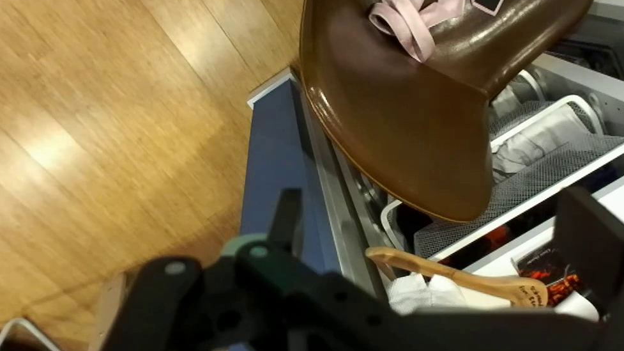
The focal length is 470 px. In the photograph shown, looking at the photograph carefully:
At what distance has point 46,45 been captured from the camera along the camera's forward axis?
135.6cm

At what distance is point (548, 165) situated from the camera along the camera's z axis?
31.66 inches

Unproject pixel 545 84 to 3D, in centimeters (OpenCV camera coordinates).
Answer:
(51.0, -20.0, 98.9)

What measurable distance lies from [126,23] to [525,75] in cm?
107.5

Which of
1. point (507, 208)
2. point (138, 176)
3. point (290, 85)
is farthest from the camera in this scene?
point (138, 176)

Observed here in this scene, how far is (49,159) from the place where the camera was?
151.1 centimetres

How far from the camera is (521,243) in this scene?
2.155 feet

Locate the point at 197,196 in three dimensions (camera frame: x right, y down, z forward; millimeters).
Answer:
(-388, 70, 1620)

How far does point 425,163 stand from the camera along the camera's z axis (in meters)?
0.711

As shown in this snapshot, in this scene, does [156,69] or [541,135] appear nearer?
[541,135]

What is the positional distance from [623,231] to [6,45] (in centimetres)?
158.5

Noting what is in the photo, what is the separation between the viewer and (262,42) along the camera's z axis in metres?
1.404

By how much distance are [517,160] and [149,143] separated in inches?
43.61

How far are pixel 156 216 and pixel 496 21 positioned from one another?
123.7 cm

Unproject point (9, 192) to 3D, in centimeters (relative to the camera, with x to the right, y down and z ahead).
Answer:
(-95.7, 5.3, 155.0)

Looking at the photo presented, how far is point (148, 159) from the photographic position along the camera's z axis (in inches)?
60.70

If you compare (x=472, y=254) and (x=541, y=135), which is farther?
(x=541, y=135)

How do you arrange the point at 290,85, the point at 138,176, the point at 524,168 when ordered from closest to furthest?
the point at 524,168
the point at 290,85
the point at 138,176

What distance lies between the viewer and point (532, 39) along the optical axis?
3.107 feet

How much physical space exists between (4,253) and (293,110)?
46.62 inches

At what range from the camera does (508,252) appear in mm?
659

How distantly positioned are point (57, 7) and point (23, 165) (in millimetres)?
514

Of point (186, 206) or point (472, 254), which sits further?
point (186, 206)
